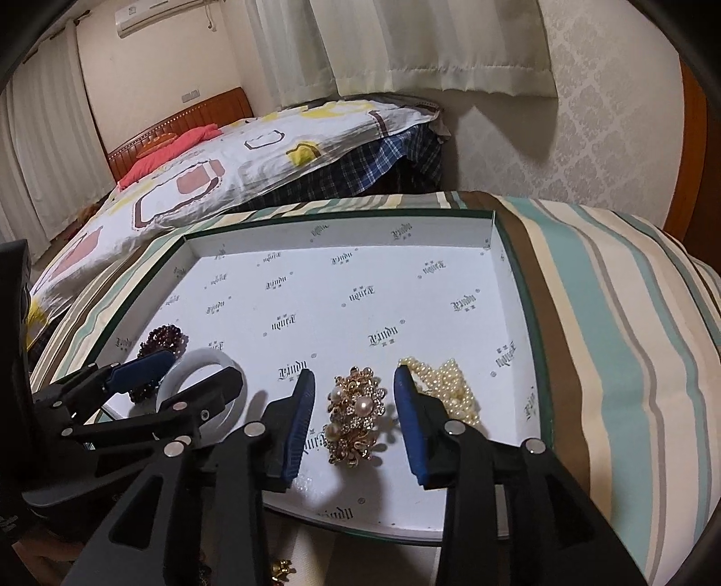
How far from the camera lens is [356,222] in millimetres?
224

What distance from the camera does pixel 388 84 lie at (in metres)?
0.626

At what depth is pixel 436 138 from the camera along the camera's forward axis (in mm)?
734

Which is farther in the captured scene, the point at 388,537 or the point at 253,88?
the point at 253,88

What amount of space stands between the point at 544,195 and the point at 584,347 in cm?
67.1

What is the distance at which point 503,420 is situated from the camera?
116 millimetres

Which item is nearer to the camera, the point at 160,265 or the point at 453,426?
the point at 453,426

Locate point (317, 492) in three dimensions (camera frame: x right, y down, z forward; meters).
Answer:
(-0.017, 0.089, 0.110)

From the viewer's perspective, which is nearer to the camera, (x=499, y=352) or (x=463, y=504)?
(x=463, y=504)

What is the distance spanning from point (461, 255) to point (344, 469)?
176 millimetres

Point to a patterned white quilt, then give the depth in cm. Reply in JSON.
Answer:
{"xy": [216, 157], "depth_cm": 61.9}

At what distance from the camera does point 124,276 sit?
34.0 centimetres

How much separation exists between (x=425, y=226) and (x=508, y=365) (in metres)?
0.127

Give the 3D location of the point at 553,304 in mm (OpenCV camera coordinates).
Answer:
(139, -3, 153)

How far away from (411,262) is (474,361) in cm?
9.8

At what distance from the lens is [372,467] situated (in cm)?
11.5

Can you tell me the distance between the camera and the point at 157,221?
1.556ft

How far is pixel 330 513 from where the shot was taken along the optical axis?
0.102 meters
